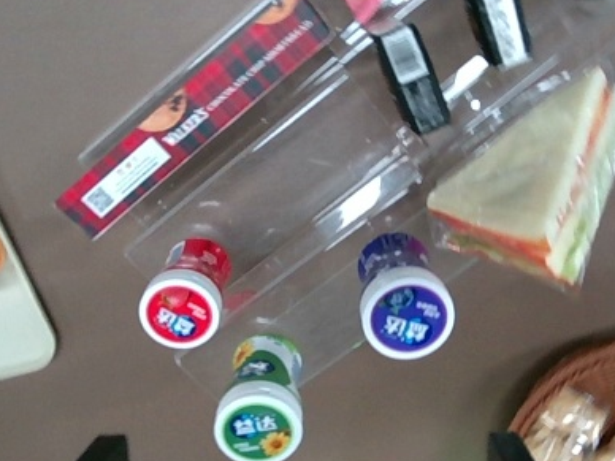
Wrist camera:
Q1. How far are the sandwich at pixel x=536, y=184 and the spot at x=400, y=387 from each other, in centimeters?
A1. 36.9 centimeters

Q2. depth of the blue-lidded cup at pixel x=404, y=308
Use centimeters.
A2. 35.4 centimeters

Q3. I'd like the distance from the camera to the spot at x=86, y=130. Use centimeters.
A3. 56.1 centimeters

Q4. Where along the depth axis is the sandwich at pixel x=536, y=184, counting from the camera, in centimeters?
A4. 33.5 centimeters

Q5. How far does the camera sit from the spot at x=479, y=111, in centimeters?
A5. 54.3 centimeters

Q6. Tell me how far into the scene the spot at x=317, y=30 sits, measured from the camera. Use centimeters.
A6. 42.2 centimeters

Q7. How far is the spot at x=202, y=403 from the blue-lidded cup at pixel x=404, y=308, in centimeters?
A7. 37.5 centimeters

